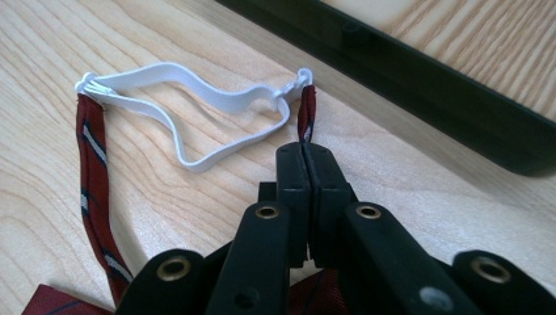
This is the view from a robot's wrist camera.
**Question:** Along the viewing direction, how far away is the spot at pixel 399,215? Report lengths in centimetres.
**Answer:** roughly 10.7 cm

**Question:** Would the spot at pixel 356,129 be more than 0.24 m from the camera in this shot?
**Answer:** no

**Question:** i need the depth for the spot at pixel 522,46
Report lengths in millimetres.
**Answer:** roughly 121 mm

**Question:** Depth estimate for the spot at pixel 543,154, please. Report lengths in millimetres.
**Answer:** roughly 94 mm

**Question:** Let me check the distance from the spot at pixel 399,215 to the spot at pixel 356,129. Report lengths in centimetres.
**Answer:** roughly 3.9 cm

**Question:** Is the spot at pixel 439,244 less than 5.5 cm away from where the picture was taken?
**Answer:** no

